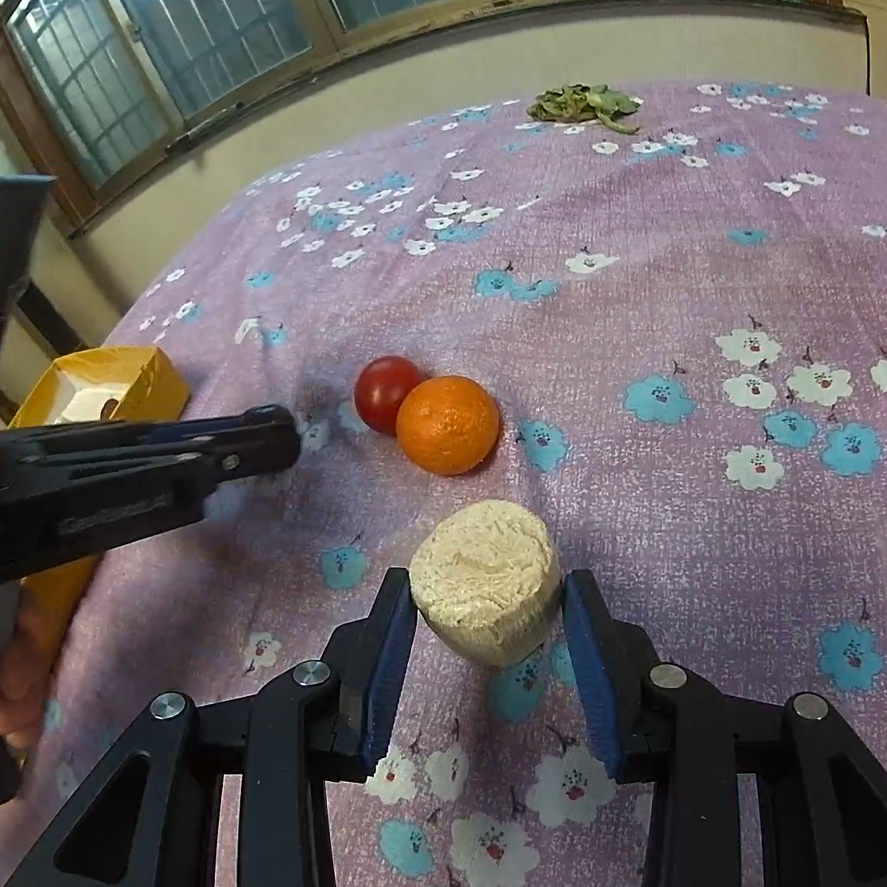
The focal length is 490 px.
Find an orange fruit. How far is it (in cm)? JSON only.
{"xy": [449, 422], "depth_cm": 15.8}
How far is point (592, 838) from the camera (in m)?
0.096
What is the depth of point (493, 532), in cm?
11.4
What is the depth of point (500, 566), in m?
0.108
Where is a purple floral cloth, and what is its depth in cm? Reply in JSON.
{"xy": [719, 320], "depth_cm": 18.6}
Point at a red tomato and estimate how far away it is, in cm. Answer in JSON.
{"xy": [388, 379], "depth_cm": 18.2}
